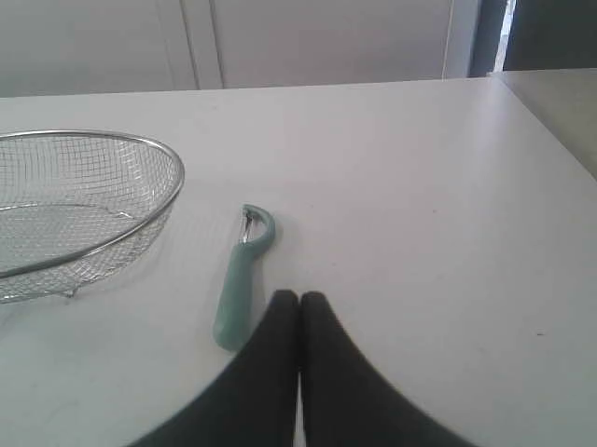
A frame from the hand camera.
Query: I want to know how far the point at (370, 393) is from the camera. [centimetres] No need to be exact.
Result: Around 7 cm.
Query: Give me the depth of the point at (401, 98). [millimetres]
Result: I'd estimate 667 mm.
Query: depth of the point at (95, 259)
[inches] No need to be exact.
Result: That's 12 in.
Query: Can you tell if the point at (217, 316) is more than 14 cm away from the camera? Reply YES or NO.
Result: YES
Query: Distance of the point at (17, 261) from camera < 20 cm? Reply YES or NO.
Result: NO
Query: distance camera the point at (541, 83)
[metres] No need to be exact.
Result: The point at (541, 83) sits about 0.69 m away.
